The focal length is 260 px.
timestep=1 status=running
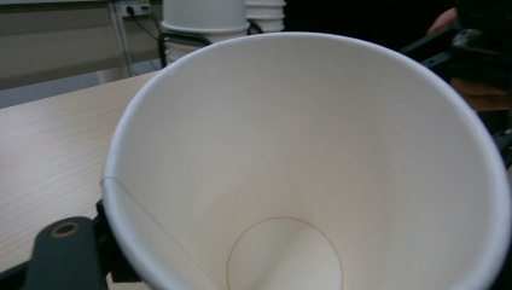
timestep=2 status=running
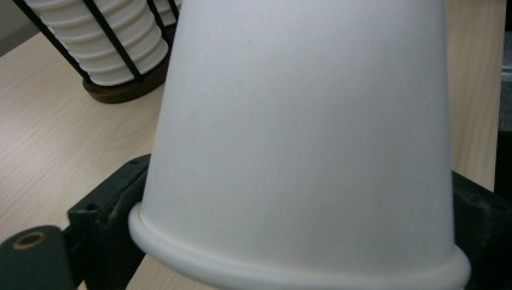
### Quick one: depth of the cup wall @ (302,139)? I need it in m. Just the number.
0.048

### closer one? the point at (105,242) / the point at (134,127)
point at (105,242)

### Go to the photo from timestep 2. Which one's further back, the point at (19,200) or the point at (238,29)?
point at (19,200)

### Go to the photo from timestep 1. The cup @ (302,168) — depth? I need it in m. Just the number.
0.142

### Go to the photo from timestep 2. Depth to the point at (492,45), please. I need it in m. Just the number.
0.203

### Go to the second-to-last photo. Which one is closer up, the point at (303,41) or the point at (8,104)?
point at (303,41)

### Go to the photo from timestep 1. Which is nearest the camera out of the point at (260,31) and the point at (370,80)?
point at (370,80)

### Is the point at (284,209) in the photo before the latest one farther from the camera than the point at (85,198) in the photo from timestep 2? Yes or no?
yes

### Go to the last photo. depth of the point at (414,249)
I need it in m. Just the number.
0.052

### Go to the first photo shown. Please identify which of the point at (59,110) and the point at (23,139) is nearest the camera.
point at (23,139)

